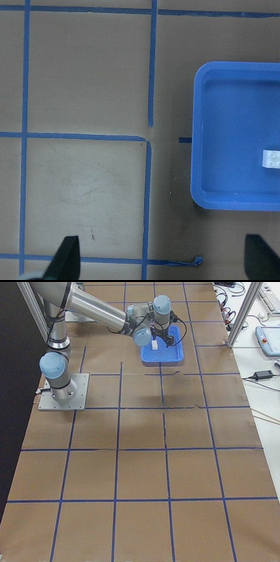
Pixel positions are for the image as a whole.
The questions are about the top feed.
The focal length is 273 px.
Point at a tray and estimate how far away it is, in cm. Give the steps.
Location: (196, 146)
Edge pixels: (258, 211), (262, 63)
Apparent span = sqrt((262 - 258)^2 + (211 - 63)^2) = 148 px
Real span: about 25.4 cm
Depth = focal length * real span / apparent span = 273 * 25.4 / 148 = 46.9 cm
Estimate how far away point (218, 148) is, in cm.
51.7
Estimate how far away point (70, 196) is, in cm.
52.7
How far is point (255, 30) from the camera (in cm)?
48.8
